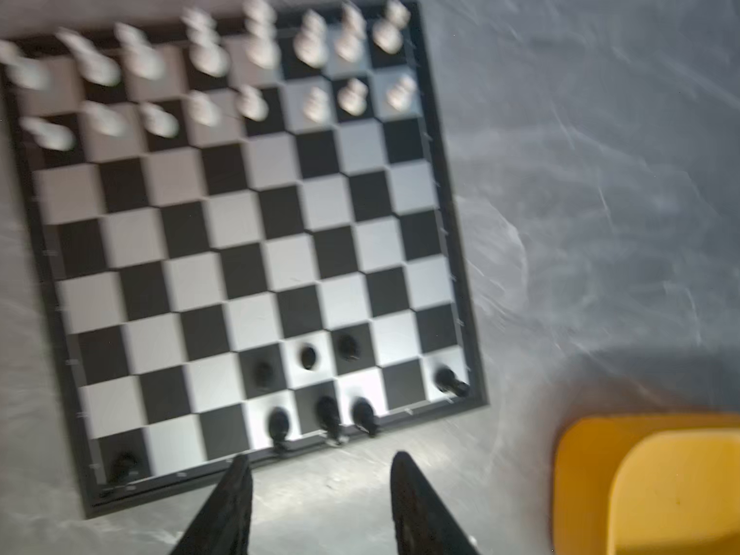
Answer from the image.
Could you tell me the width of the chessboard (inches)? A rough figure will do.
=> 12
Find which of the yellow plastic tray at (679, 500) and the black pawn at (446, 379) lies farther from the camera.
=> yellow plastic tray
